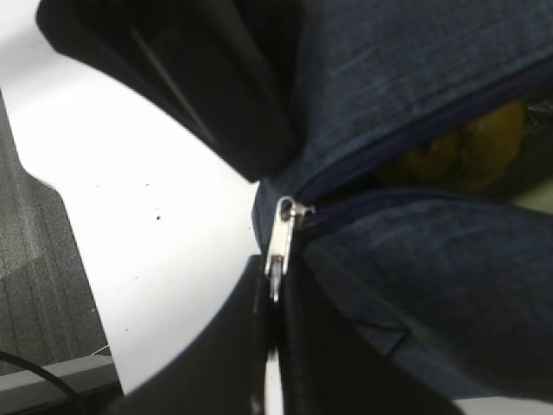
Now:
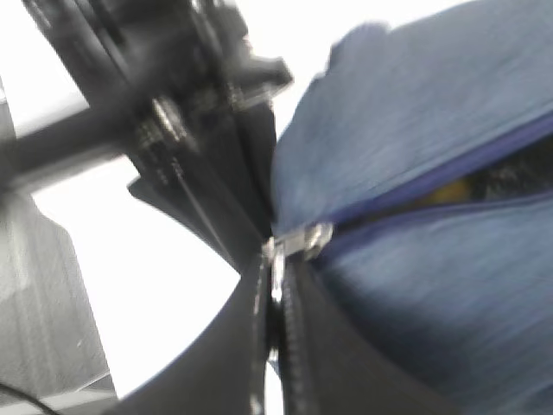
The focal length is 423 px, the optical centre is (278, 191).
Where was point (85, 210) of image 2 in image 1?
[75, 172]
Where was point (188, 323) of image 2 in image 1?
[185, 286]
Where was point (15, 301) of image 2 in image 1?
[27, 270]
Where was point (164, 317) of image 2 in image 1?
[160, 280]
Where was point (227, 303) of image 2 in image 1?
on the gripper
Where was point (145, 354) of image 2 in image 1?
[142, 317]
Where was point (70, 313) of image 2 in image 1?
[82, 281]
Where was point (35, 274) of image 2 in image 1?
[46, 244]
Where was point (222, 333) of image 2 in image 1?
on the gripper
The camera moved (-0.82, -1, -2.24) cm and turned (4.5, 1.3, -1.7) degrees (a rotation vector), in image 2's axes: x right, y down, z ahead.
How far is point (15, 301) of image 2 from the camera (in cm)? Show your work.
In image 1: (27, 270)
Lens distortion: small
Corrected for the turn = (27, 270) rotated by (-4.5, -1.3, 1.7) degrees = (6, 298)
Shift in x = 6 - 15 = -9 px, too small to triangulate
Depth by eye: about 126.7 cm
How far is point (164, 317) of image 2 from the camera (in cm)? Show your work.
In image 1: (160, 280)
Lens distortion: small
Corrected for the turn = (160, 280) rotated by (-4.5, -1.3, 1.7) degrees = (144, 312)
Shift in x = 144 - 164 = -20 px
Pixels from centre = 144 - 278 = -134 px
Depth = (focal length * move right - pixels from centre * move ahead) / shift = (423 * (-0.82) - (-134) * (-2.24)) / (-20) = (-346.86 - 300.16) / (-20) = -647.02 / (-20) = 32.4 cm
